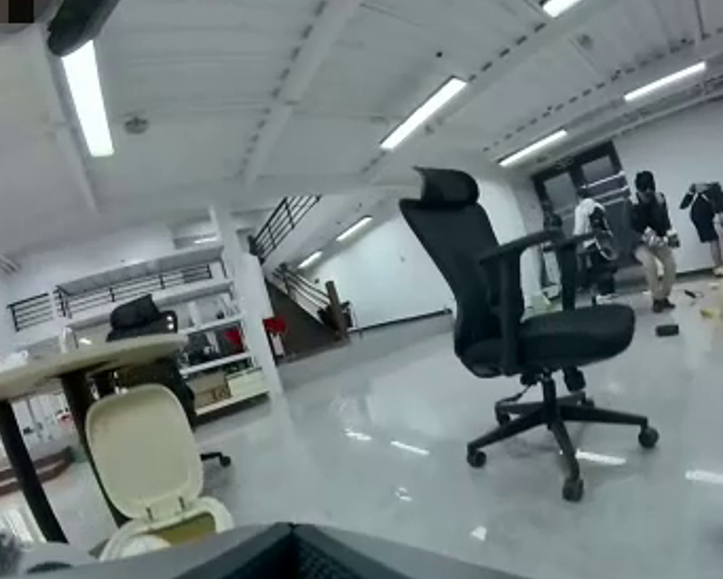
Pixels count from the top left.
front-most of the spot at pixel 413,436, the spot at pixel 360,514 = the spot at pixel 360,514
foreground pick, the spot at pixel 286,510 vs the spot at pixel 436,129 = the spot at pixel 286,510
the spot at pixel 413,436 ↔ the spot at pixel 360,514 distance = 0.66 meters
